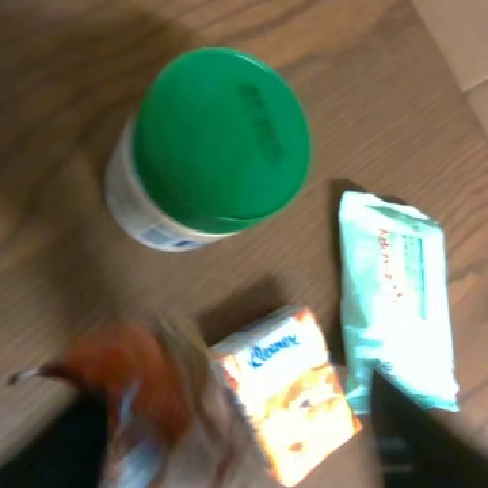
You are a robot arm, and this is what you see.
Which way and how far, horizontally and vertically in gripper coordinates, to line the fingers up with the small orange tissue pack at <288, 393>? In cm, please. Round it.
3 centimeters to the right, 9 centimeters down
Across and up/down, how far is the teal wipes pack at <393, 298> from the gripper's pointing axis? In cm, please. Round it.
10 centimeters to the right, 7 centimeters down
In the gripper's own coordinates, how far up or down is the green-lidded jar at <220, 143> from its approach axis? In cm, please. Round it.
4 centimeters up
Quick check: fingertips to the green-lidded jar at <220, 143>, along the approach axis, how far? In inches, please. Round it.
Approx. 4 inches
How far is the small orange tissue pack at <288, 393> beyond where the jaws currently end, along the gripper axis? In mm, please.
Approx. 94 millimeters
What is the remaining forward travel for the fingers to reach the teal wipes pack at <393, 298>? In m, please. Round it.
Approx. 0.16 meters
